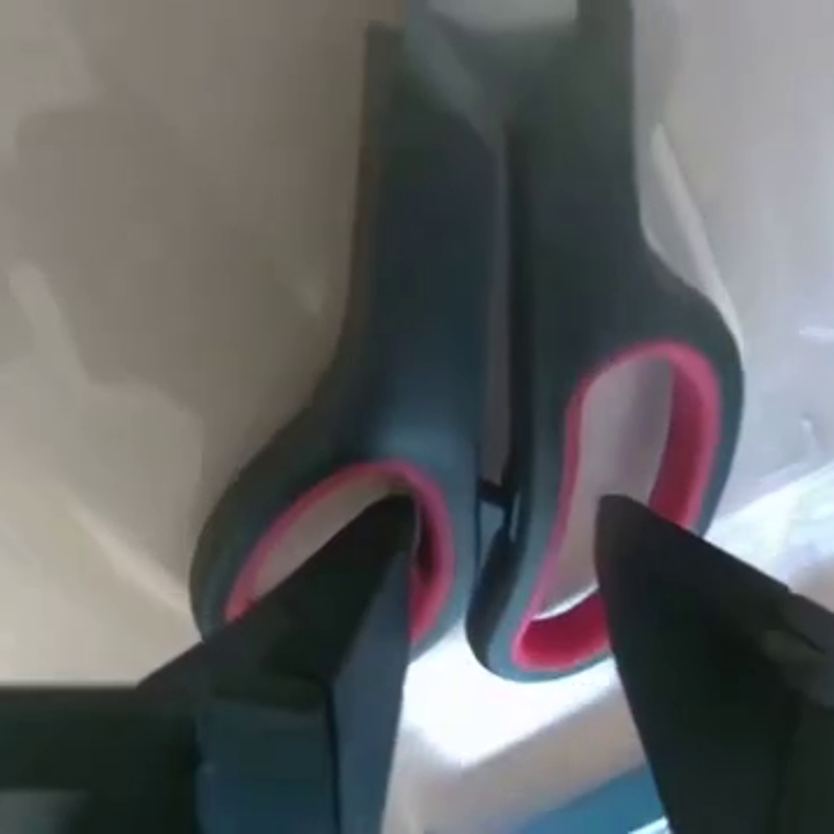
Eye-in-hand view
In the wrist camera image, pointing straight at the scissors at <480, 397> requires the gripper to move up.
